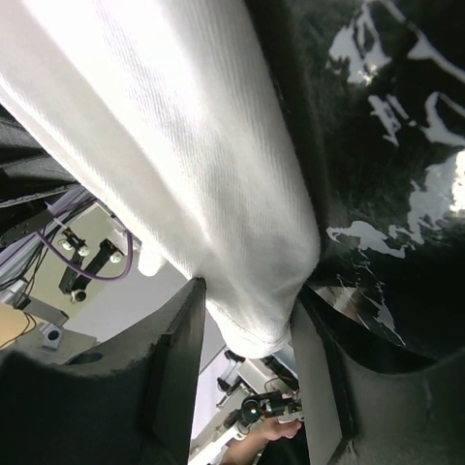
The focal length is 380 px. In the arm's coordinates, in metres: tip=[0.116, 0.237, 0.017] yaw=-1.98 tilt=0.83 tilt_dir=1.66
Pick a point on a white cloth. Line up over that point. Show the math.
White cloth: at (146, 94)
Spot straight below the gripper: (246, 286)
Gap right in the image ≈ -0.033 m
Gap up in the image ≈ 0.079 m
Image right, in the arm's axes = (cos(yaw), sin(yaw)) = (cos(-1.98), sin(-1.98)) = (-0.398, -0.917)
Image up, in the arm's axes = (-sin(yaw), cos(yaw)) = (0.917, -0.398)
Move = gap right * image right + gap up * image up = -0.033 * (-0.398, -0.917) + 0.079 * (0.917, -0.398) = (0.086, -0.001) m
New position = tip + move = (0.116, 0.237) + (0.086, -0.001) = (0.202, 0.236) m
Length of the move = sqrt(0.086^2 + (-0.001)^2) = 0.086 m
Lined up already (within 0.02 m)? 0.086 >= 0.02, so no
